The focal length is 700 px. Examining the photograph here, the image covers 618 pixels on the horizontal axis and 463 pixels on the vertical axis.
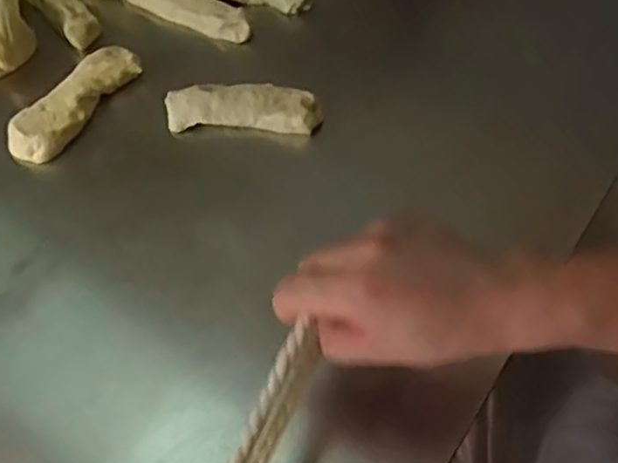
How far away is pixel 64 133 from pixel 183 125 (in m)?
0.104

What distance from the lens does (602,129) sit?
1.157 m

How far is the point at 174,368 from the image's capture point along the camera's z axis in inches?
20.84

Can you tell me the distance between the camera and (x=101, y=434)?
0.496 metres

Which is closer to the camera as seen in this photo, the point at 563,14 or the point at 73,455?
the point at 73,455

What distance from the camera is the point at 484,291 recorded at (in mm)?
391

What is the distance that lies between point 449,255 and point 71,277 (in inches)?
12.69

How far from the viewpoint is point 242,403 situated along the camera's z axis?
508 millimetres

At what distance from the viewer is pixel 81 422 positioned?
502mm

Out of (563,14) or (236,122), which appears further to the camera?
(563,14)

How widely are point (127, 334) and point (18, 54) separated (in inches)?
12.60

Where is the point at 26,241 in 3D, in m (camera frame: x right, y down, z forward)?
(-0.230, 0.008, 0.589)

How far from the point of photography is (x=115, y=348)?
54.1 cm

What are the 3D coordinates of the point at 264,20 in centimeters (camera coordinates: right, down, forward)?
(-4.7, -22.7, 75.1)

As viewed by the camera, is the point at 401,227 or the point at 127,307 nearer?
the point at 401,227

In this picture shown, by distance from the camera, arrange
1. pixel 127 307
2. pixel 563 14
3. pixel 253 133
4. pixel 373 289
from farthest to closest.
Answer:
pixel 563 14 → pixel 253 133 → pixel 127 307 → pixel 373 289

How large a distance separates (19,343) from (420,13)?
88.2 centimetres

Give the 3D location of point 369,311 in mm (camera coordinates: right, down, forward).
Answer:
(35, 45, 392)

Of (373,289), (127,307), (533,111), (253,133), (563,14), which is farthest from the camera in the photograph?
(533,111)

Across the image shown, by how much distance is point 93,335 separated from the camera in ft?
1.792

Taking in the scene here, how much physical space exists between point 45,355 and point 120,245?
0.106 meters

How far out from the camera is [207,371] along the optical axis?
0.526 metres

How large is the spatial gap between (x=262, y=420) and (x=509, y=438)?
0.293m
